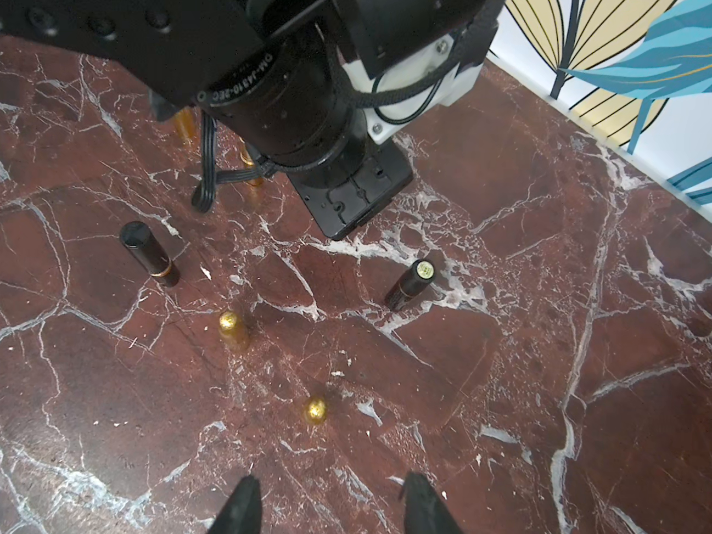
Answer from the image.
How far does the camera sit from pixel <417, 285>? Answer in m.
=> 0.282
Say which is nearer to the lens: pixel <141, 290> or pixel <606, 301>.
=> pixel <141, 290>
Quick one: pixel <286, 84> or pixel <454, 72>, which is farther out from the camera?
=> pixel <454, 72>
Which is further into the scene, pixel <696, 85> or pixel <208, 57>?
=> pixel <696, 85>
